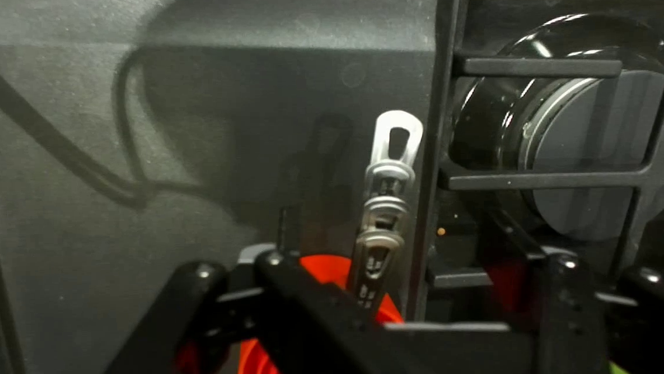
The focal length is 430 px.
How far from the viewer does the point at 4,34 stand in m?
0.177

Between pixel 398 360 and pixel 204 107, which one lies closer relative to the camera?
pixel 398 360

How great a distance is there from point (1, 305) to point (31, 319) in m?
0.016

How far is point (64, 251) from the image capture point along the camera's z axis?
0.213m

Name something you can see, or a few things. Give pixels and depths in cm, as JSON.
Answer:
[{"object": "dark cover plate", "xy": [76, 239], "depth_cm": 21.2}, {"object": "red cup", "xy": [262, 371], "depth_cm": 20.9}]

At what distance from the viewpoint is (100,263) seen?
21.8 centimetres

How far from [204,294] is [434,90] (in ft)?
0.514

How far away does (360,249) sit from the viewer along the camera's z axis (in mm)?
175

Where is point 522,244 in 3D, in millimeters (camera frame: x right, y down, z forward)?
(61, 19, 140)

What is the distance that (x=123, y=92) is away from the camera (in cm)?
19.3

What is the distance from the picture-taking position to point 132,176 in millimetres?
206

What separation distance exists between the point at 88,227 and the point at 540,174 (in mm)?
237

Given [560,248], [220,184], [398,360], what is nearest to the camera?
[398,360]

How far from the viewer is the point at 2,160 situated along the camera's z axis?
193 millimetres

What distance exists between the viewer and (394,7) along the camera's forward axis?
20.0 centimetres

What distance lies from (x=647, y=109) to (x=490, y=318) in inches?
7.51

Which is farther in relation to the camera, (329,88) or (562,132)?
(562,132)

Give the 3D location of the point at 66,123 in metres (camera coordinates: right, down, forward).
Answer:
(-0.122, -0.029, 0.193)
